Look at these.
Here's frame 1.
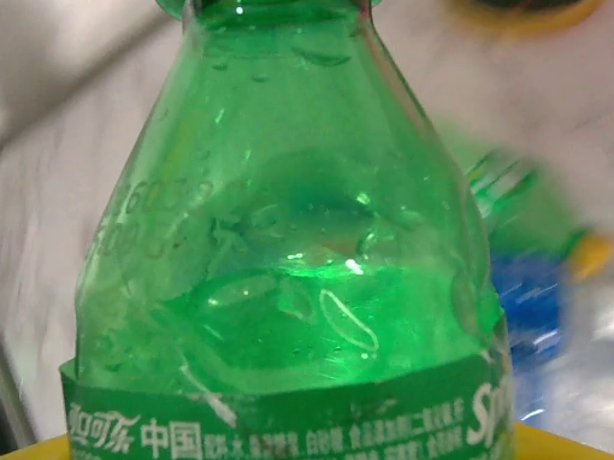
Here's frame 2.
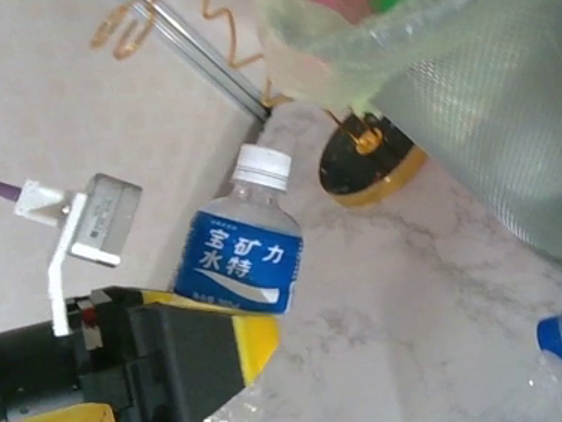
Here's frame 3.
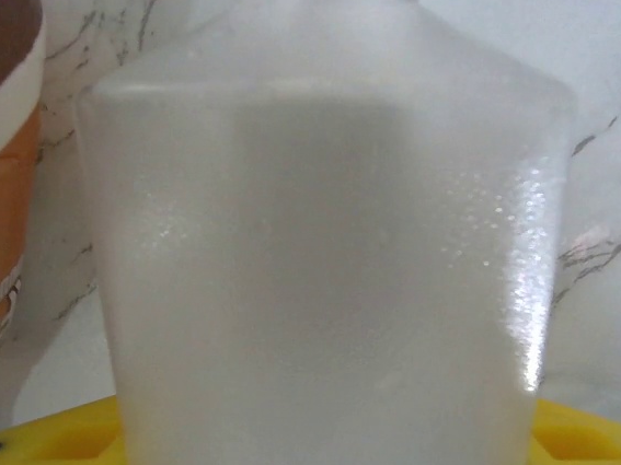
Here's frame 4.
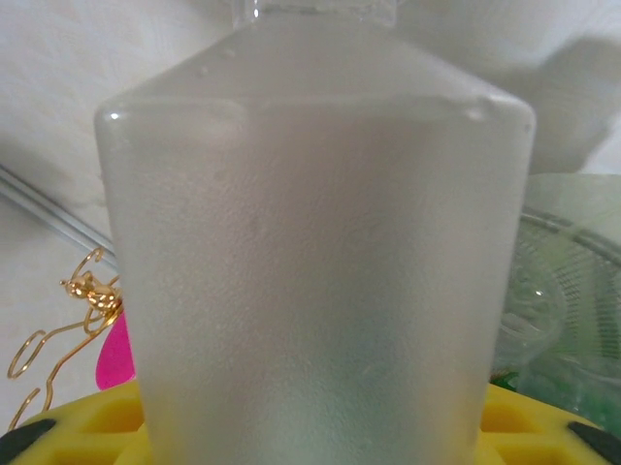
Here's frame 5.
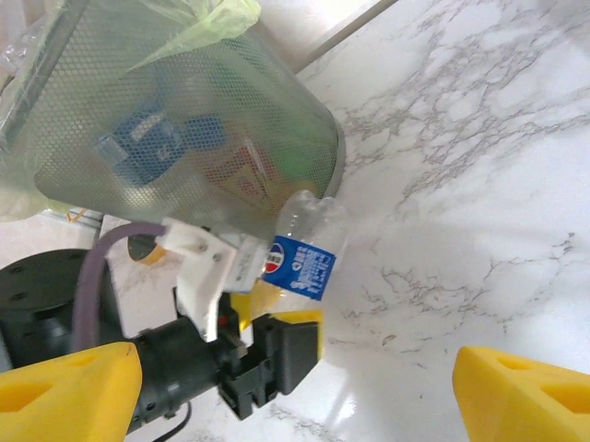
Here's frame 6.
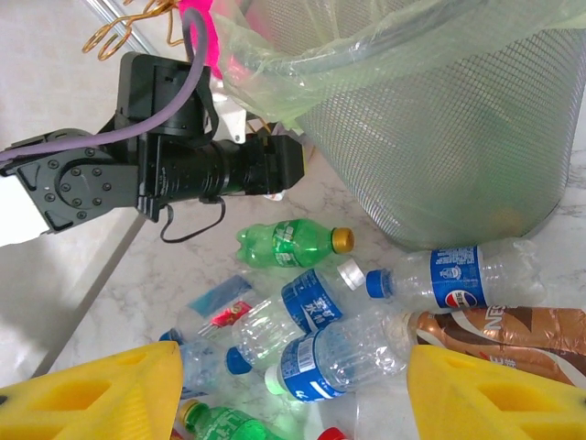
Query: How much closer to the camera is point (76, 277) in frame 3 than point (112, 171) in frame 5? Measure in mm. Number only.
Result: 150
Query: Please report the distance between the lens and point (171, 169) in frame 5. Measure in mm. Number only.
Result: 280
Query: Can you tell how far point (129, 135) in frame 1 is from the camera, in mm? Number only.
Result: 498
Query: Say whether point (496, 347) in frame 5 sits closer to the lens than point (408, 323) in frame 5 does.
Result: yes
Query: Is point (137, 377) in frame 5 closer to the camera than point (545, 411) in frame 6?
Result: no
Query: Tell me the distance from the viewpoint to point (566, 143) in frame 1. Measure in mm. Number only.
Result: 358
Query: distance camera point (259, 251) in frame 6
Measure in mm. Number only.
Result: 470
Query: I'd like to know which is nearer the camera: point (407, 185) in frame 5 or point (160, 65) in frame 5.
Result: point (160, 65) in frame 5
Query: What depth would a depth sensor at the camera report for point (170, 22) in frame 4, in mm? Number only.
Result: 247
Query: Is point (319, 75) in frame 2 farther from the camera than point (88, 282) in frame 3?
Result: yes
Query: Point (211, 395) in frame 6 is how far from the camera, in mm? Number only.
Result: 437
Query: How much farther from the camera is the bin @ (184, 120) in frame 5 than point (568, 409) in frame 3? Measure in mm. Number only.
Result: 190
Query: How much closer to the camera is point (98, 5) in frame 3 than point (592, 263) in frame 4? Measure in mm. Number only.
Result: 72
